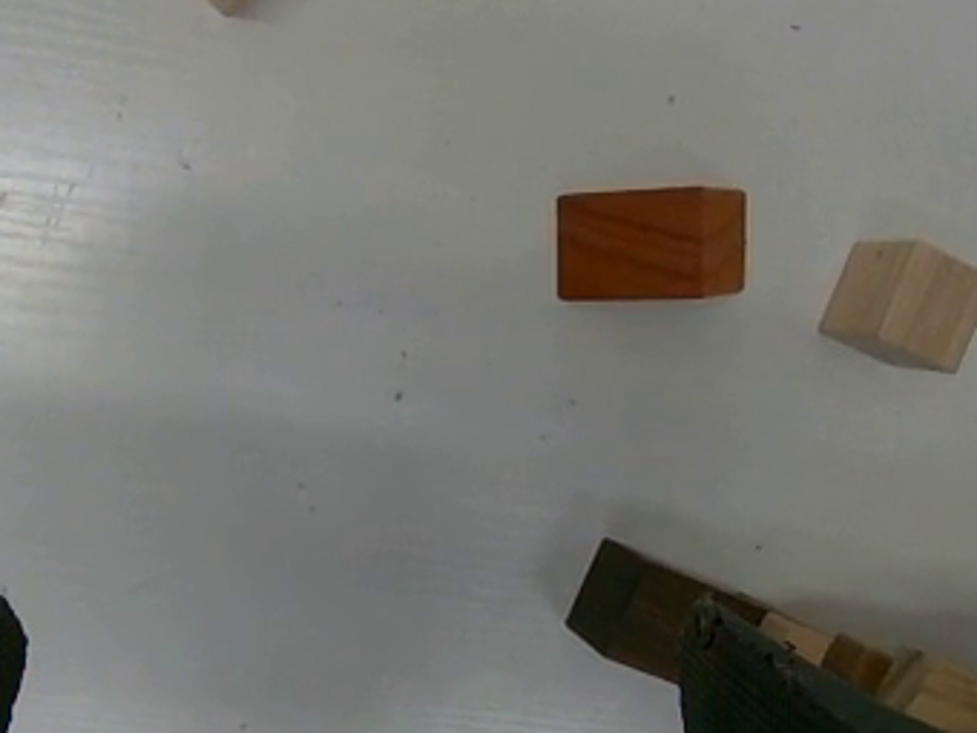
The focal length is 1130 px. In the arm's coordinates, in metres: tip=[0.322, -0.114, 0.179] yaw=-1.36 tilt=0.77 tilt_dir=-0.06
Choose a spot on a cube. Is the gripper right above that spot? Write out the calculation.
Cube: pixel (909, 300)
Going straight down, the gripper lands at: (219, 464)
Error right in the picture ≈ 0.190 m
Error up in the picture ≈ 0.045 m
Picture right, in the arm's axes = (cos(yaw), sin(yaw)) = (cos(-1.36), sin(-1.36)) = (0.209, -0.978)
Picture up, in the arm's axes = (-sin(yaw), cos(yaw)) = (0.978, 0.209)
Move = error right · picture right + error up · picture up = 0.190 · (0.209, -0.978) + 0.045 · (0.978, 0.209) = (0.084, -0.176) m
New position = tip + move = (0.322, -0.114) + (0.084, -0.176) = (0.406, -0.290) m
Length of the move = √(0.084² + (-0.176)²) = 0.195 m
Lined up (within 0.02 m)? 0.195 ≥ 0.02, so no
